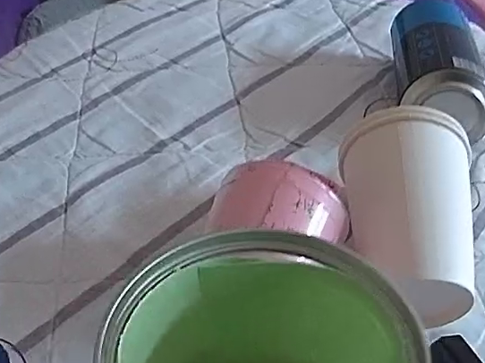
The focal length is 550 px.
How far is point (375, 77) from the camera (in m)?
0.40
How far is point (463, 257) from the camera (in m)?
0.23
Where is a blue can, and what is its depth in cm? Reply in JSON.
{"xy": [440, 70], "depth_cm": 31.1}
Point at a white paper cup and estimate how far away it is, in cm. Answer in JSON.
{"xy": [405, 163], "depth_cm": 25.0}
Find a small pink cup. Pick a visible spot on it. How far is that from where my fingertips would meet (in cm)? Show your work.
Where the fingertips would meet: pixel (211, 333), depth: about 13.1 cm
Small pink cup: pixel (261, 195), depth: about 23.2 cm
Forward = object depth - fingertip depth = 23.2 - 13.1 = 10.1 cm
Right of the fingertips: about 2.1 cm
Down from the fingertips: about -3.2 cm
Total distance = sqrt(forward^2 + right^2 + down^2) = sqrt(10.1^2 + 2.1^2 + (-3.2)^2) = 10.8 cm
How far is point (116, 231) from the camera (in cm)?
29.9
